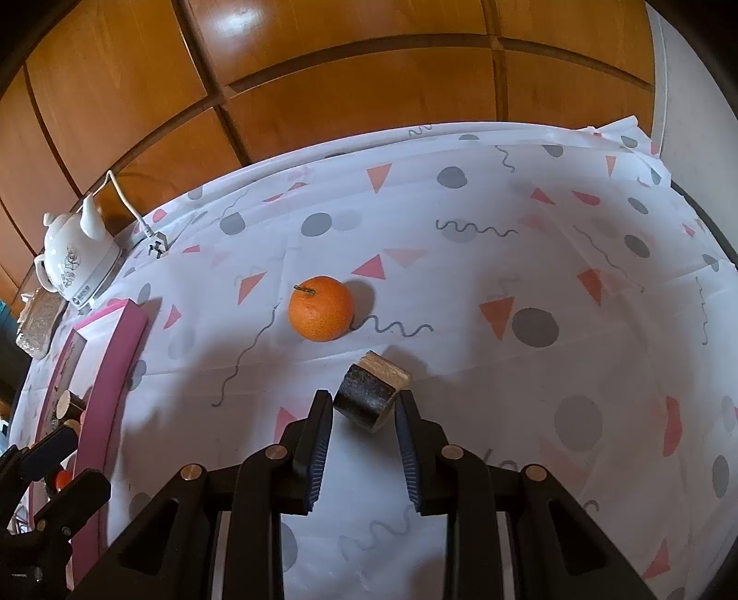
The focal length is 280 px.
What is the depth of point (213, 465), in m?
0.133
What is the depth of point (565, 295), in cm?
15.4
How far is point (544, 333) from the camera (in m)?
0.143
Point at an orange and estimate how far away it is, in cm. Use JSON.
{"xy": [321, 305], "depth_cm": 15.5}
